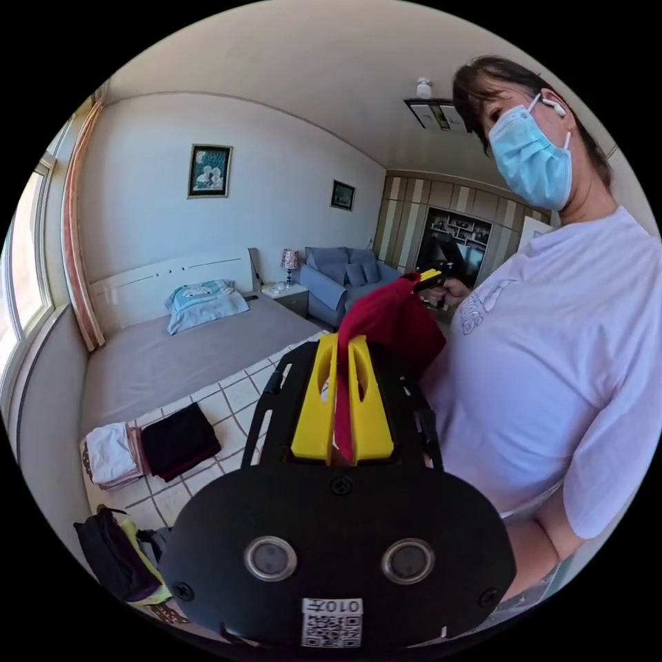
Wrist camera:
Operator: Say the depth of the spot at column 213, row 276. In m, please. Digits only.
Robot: 2.37
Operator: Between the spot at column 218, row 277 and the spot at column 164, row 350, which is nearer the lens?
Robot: spot at column 164, row 350
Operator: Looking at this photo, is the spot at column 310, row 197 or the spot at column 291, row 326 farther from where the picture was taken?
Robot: spot at column 310, row 197
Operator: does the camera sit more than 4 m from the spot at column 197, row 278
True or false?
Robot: False.
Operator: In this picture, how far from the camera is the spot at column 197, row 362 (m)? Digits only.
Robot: 1.36
